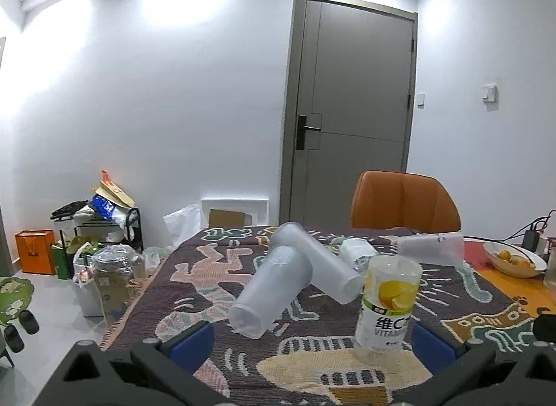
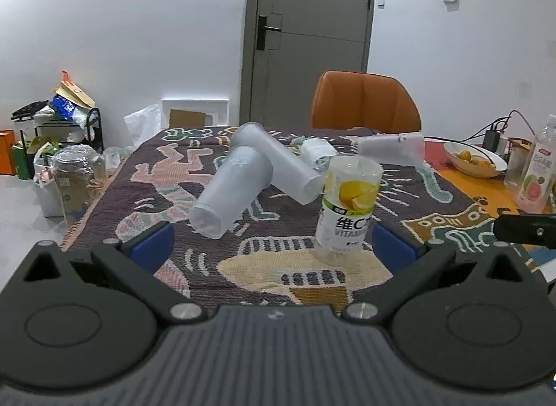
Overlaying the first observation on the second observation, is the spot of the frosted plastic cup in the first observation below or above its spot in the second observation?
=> below
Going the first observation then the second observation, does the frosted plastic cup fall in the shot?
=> no
